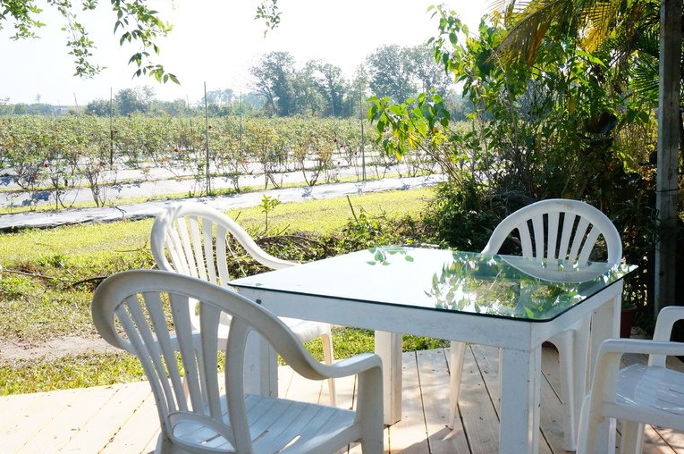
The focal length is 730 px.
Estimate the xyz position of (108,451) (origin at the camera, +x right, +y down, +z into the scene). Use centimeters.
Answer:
(-87, 84, 276)

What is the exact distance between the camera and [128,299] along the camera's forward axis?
5.57 ft

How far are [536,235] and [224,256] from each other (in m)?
1.37

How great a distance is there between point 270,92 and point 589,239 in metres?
4.02

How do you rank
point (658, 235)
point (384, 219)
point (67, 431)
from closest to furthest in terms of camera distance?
point (67, 431), point (658, 235), point (384, 219)

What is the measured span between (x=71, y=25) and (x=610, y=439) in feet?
13.1

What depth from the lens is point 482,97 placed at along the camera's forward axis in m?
5.17

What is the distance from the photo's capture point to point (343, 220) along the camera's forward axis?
20.2 ft

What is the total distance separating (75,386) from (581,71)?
375 cm

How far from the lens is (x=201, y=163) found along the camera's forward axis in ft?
20.0

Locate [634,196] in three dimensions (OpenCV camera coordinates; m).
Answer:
(1.88, -0.20, 4.62)

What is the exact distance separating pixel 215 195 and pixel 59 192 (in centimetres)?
120

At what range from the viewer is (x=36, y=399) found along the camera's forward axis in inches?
132

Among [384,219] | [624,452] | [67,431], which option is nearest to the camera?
[624,452]

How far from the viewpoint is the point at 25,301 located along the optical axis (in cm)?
505

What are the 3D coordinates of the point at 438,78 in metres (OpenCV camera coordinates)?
(0.88, -1.35, 6.58)

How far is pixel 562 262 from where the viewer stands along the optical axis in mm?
2799

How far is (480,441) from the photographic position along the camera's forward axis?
2.76m

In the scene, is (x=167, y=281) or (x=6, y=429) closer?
(x=167, y=281)

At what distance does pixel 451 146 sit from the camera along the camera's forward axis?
5.42 m

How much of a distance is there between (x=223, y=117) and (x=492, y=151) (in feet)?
7.51

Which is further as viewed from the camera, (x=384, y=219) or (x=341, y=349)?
(x=384, y=219)

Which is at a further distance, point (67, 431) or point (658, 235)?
point (658, 235)
